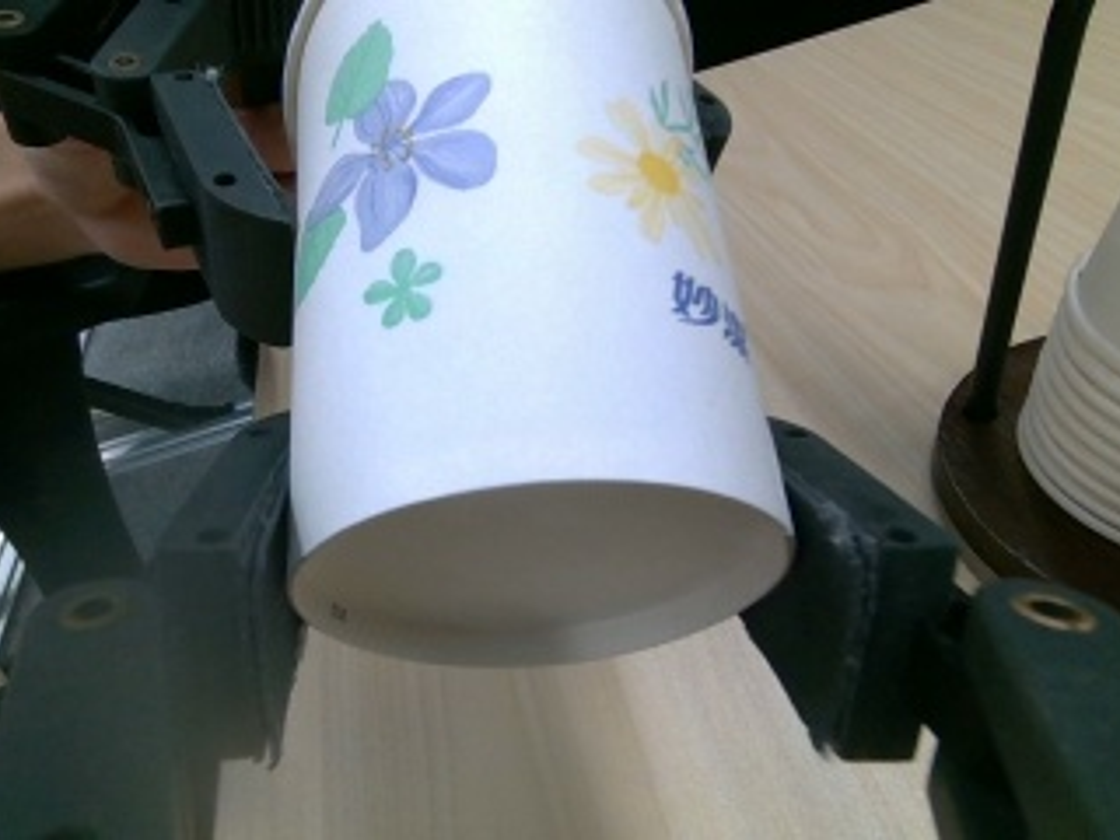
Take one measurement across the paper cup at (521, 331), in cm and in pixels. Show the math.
True size ≈ 4.3 cm
Endpoints: (297, 333), (745, 330)
Apparent size = sqrt((745 - 297)^2 + (333 - 330)^2) = 448 px
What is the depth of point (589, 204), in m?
0.065
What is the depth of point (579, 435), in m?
0.060
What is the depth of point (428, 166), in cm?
6.8
